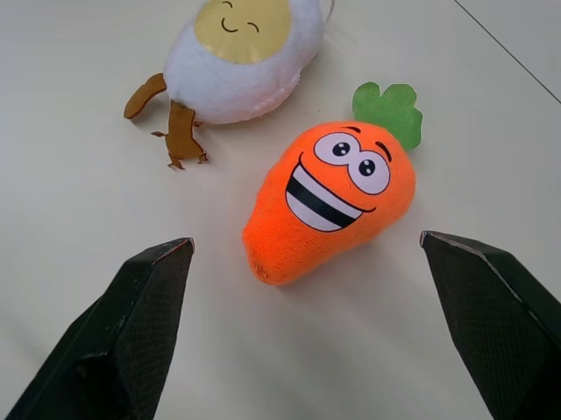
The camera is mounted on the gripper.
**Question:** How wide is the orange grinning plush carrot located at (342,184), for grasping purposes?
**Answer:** Around 2.4 in.

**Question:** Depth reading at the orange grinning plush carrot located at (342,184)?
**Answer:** Around 6.0 in.

